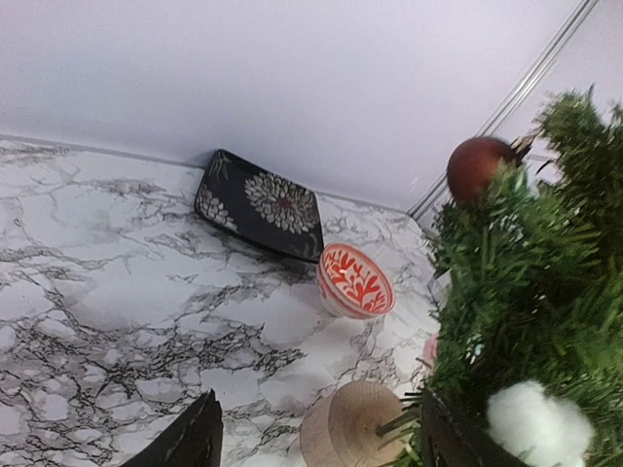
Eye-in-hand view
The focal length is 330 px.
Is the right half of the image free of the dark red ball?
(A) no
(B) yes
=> (A) no
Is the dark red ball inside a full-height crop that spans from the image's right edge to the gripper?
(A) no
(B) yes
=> (B) yes
